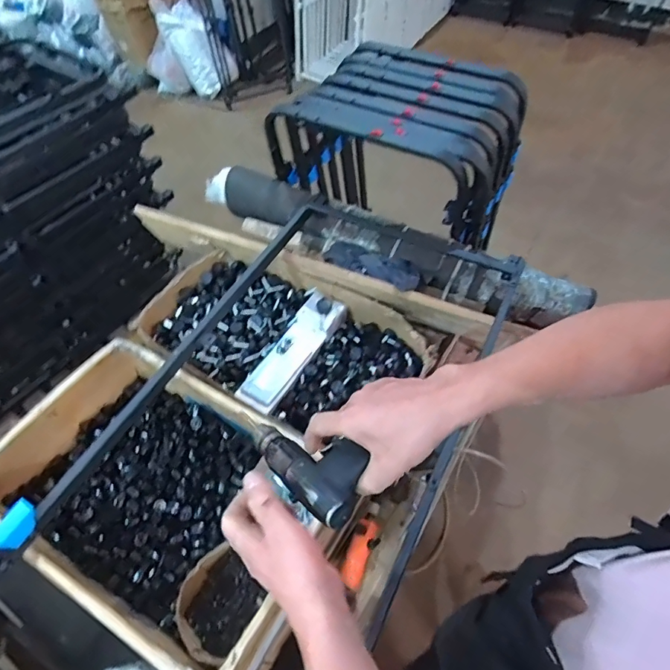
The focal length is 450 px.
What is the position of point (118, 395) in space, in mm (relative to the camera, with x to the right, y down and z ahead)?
(-434, 122, 904)

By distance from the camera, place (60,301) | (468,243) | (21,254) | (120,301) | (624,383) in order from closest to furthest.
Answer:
(624,383) < (468,243) < (21,254) < (60,301) < (120,301)

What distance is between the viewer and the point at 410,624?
1.343m

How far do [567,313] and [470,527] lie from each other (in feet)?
2.847

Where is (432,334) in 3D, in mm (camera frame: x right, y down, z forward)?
(223, -1, 1025)

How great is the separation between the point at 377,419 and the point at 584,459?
137.4 cm

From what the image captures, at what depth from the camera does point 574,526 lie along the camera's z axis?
58.68 inches

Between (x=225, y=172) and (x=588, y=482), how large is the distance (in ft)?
4.890

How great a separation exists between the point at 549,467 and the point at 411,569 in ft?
1.848

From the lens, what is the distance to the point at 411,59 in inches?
44.90

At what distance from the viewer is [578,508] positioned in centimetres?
148.8

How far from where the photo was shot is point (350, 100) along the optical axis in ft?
3.412

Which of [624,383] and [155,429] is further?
[155,429]

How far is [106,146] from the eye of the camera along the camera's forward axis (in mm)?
1648

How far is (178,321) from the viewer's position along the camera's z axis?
0.995 meters

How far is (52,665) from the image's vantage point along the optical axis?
2.514 ft

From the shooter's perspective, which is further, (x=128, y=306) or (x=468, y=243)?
(x=128, y=306)

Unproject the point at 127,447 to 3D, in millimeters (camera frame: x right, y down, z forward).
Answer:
(-398, 215, 864)

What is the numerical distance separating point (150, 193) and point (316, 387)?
3.976ft

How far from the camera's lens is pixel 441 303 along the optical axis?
90.2 cm

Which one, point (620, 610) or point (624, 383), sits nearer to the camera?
point (620, 610)

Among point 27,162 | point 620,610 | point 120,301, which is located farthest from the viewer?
point 120,301

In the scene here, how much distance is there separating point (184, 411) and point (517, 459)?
1.110m
